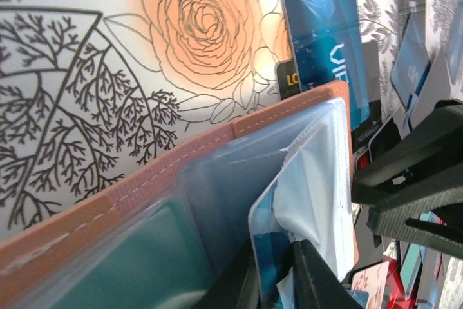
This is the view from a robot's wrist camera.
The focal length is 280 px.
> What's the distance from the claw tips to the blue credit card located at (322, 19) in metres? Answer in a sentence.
The distance from the fingertips to the blue credit card located at (322, 19) is 0.095 metres.
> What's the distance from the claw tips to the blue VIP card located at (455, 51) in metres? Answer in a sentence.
The distance from the fingertips to the blue VIP card located at (455, 51) is 0.292 metres.
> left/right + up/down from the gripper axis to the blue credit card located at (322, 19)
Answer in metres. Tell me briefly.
The gripper should go 0.018 metres right and 0.073 metres up.
